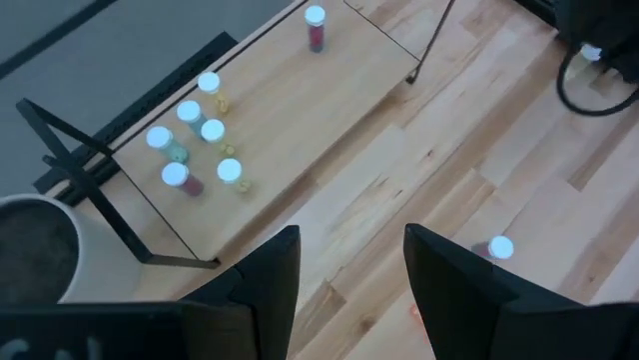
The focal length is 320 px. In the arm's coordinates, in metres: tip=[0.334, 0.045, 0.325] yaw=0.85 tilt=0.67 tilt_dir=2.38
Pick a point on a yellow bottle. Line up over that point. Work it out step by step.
Yellow bottle: at (210, 81)
Going straight down, the gripper lands at: (323, 277)
Offset right in the image ~ -0.139 m
Offset up in the image ~ 0.222 m
Image right, in the arm's axes = (cos(yaw), sin(yaw)) = (cos(0.85), sin(0.85)) = (0.660, 0.751)
Image up, in the arm's axes = (-sin(yaw), cos(yaw)) = (-0.751, 0.660)
Move = offset right * image right + offset up * image up = -0.139 * (0.660, 0.751) + 0.222 * (-0.751, 0.660) = (-0.258, 0.042) m
New position = tip + move = (0.334, 0.045) + (-0.258, 0.042) = (0.076, 0.087) m
Distance to move = sqrt((-0.258)**2 + 0.042**2) = 0.261 m
Lined up already (within 0.02 m)? 0.261 >= 0.02, so no
